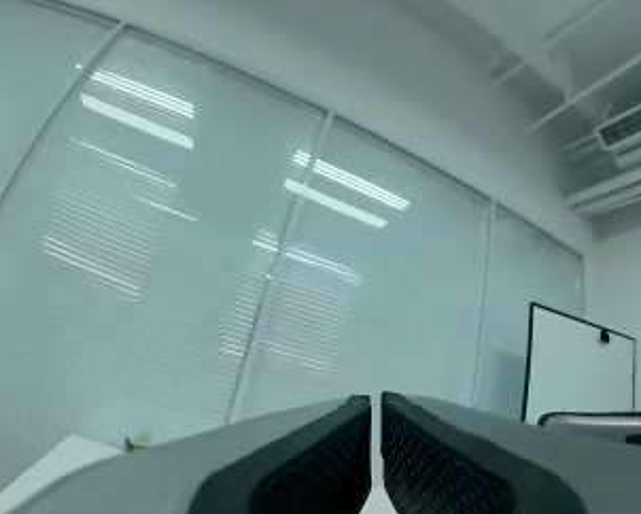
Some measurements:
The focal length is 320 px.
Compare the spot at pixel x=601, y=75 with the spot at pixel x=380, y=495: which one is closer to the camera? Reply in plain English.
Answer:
The nearer one is the spot at pixel x=380, y=495.
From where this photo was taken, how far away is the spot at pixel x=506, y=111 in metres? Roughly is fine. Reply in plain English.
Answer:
2.0 m, roughly.
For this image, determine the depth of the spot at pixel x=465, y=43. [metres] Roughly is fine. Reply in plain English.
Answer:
About 1.9 m from the camera.
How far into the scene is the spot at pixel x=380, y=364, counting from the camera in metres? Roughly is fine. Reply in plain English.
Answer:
1.3 m, roughly.
